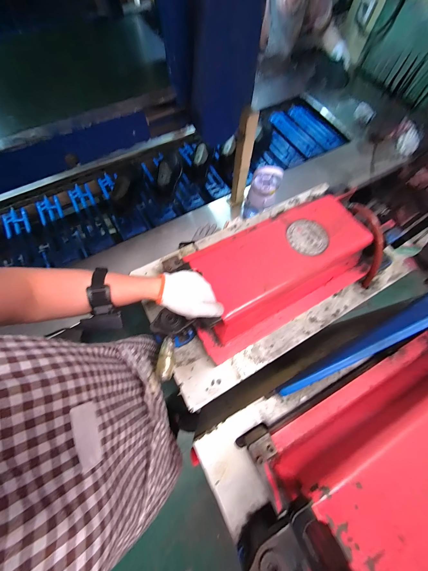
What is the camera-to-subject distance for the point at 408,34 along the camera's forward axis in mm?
1119

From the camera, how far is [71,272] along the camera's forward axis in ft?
1.16

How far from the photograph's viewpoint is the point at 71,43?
0.60 metres

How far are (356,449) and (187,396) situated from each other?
1.091 feet

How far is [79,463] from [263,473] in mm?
354

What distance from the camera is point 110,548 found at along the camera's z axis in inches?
7.86

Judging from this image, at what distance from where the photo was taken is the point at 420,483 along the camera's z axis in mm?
327

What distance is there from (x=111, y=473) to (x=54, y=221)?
1.23 meters

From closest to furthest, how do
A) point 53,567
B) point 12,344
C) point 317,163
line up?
point 53,567, point 12,344, point 317,163

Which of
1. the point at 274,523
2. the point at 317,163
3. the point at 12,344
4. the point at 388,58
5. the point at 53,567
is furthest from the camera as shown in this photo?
the point at 388,58

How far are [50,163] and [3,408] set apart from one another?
516mm

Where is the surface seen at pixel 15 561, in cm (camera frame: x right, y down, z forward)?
(-13.5, 18.8, 14.2)

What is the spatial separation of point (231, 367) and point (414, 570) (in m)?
0.37

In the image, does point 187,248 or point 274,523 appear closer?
point 274,523

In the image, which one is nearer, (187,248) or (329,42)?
(187,248)

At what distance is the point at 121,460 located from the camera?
26.6 centimetres

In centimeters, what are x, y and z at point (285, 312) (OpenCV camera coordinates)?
(17.7, 6.6, 51.6)

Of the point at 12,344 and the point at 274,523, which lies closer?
the point at 12,344

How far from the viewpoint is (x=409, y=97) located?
1.20 meters

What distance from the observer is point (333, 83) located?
1.22 meters

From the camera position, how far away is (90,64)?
63.1 centimetres

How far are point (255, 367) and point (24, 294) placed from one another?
473 mm

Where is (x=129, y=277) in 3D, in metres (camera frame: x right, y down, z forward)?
(-0.153, -0.014, 0.377)
